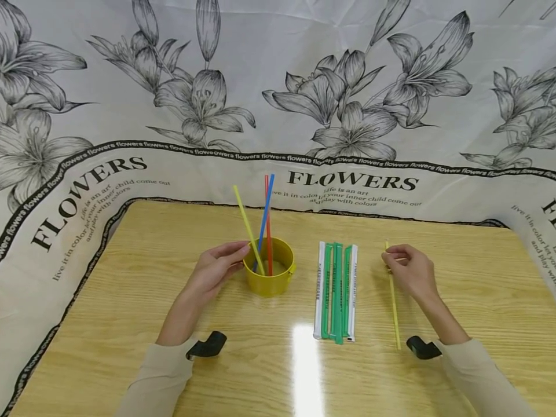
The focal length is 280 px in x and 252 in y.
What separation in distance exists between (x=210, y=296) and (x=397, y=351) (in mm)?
361

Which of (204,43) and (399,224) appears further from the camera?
(399,224)

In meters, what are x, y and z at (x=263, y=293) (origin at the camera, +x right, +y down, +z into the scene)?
(-0.031, 0.199, 0.588)

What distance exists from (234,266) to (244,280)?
69 millimetres

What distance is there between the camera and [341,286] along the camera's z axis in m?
0.591

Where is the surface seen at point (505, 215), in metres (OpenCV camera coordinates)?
(0.584, 0.021, 0.702)

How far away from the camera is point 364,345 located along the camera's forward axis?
0.520 m

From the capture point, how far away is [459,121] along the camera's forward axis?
18.94 inches

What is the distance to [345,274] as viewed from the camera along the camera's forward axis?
614mm

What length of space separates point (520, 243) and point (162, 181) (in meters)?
0.905

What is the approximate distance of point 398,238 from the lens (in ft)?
2.216

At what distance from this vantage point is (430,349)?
0.432 meters

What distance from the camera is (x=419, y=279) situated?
0.472 metres

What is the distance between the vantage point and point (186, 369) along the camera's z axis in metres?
0.395

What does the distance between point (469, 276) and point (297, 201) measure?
44.1 centimetres

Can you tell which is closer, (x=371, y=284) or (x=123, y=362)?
(x=123, y=362)

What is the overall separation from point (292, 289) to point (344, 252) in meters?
0.157

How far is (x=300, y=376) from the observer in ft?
1.603

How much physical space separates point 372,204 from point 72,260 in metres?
0.663

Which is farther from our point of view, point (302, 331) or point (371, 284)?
point (371, 284)

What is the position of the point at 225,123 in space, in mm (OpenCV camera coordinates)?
(-95, -172, 514)

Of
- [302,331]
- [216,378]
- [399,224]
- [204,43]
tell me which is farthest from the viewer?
[399,224]

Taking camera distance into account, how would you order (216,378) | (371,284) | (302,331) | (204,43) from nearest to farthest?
(204,43) → (216,378) → (302,331) → (371,284)
